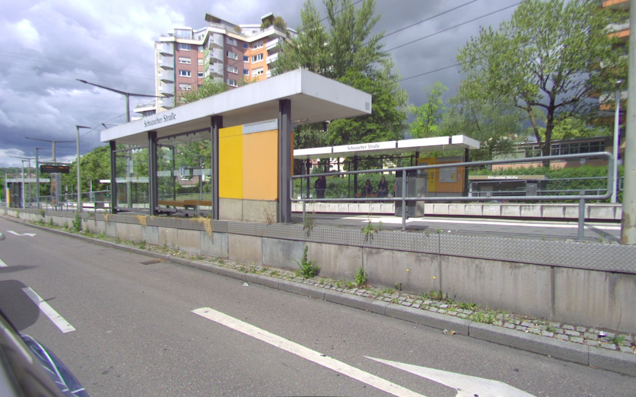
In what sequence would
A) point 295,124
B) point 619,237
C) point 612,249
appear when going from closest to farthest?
point 612,249 → point 619,237 → point 295,124

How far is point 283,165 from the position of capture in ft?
20.5

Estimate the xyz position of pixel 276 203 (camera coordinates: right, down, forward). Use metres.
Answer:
(-0.70, 0.12, 6.37)

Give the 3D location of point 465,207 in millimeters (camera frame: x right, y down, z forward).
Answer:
(5713, 355, 12389)

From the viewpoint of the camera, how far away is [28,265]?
26.0 feet

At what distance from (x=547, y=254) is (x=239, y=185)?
18.1 ft

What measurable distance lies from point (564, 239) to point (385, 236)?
2059 millimetres

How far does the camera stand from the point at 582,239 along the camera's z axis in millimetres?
3361

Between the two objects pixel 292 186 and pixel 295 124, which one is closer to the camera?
pixel 292 186

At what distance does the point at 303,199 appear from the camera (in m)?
5.96

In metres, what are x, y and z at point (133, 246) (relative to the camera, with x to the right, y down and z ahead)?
(-5.54, 1.46, 10.19)

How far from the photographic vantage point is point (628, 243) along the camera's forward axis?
122 inches

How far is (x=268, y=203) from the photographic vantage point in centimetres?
654

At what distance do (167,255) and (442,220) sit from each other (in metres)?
6.62

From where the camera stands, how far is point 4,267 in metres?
7.76

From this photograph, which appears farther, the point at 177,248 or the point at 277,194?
the point at 177,248

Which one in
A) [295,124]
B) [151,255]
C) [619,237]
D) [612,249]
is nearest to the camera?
[612,249]

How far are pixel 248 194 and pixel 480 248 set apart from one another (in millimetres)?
4539

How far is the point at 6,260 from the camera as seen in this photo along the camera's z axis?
8537 mm

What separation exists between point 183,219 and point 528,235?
7.82 meters

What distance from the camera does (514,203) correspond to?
42.5ft

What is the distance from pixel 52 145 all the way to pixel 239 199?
5223 centimetres
